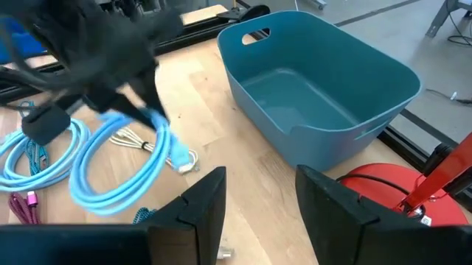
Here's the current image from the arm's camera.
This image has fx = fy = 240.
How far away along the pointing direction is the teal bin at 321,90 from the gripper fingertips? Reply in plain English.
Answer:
The teal bin at 321,90: 0.358 metres.
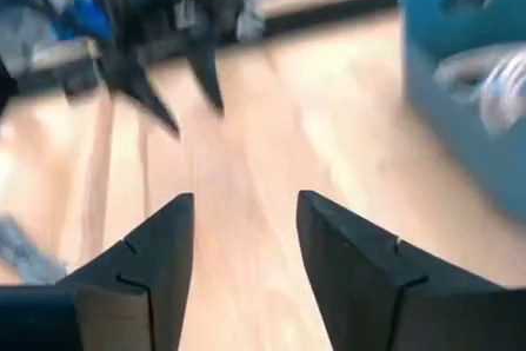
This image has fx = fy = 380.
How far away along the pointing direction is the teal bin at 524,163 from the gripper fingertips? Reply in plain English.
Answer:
The teal bin at 524,163: 0.153 metres.
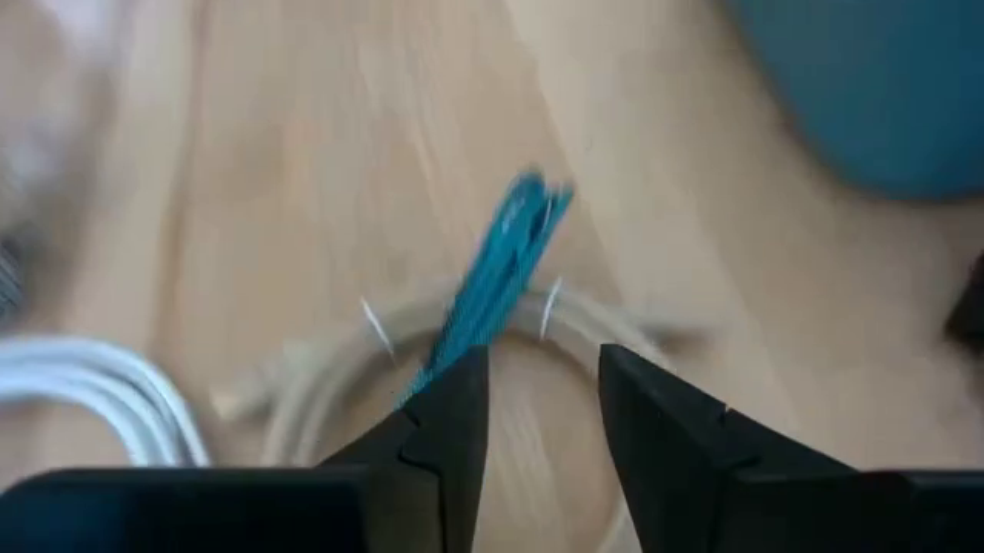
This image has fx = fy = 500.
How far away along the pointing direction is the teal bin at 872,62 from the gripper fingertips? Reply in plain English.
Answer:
The teal bin at 872,62: 0.107 metres.
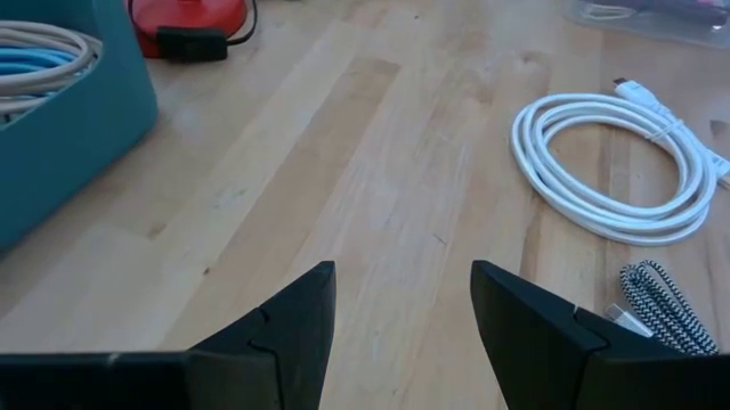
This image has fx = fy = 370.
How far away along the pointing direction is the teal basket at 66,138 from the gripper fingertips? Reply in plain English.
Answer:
The teal basket at 66,138: 0.139 metres.
